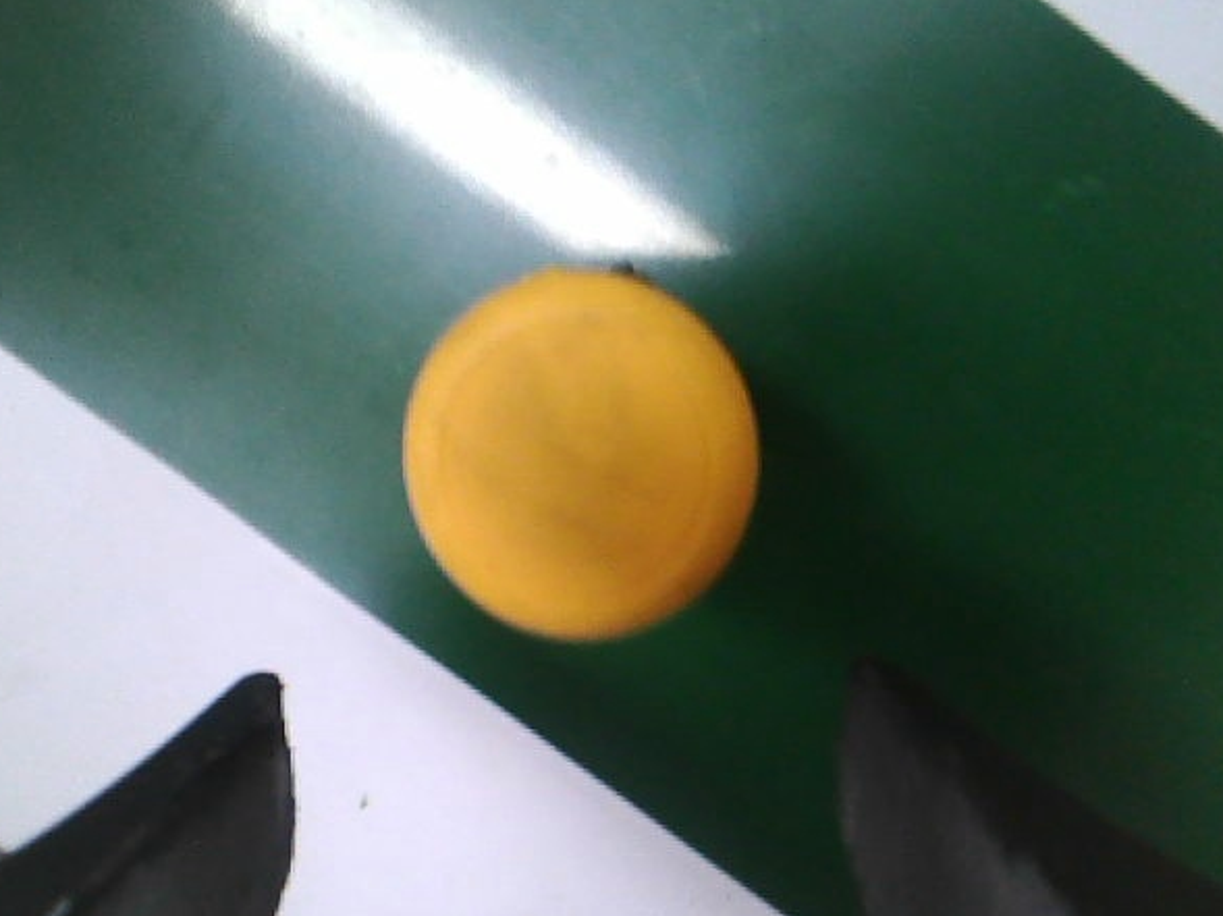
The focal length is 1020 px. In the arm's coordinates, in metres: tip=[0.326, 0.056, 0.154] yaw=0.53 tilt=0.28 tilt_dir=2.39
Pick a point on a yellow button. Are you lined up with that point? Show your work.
Yellow button: pixel (582, 460)
Where the gripper would land: (613, 606)
Gap right in the picture: about -0.001 m
Gap up in the picture: about 0.032 m
Picture right, in the arm's axes = (cos(yaw), sin(yaw)) = (cos(0.53), sin(0.53)) = (0.863, 0.506)
Picture up, in the arm's axes = (-sin(yaw), cos(yaw)) = (-0.506, 0.863)
Move = gap right * picture right + gap up * picture up = -0.001 * (0.863, 0.506) + 0.032 * (-0.506, 0.863) = (-0.017, 0.027) m
Target = tip + move = (0.326, 0.056) + (-0.017, 0.027) = (0.309, 0.083) m
Distance to move = sqrt((-0.017)^2 + 0.027^2) = 0.032 m
Lined up (within 0.02 m)? 0.032 >= 0.02, so no
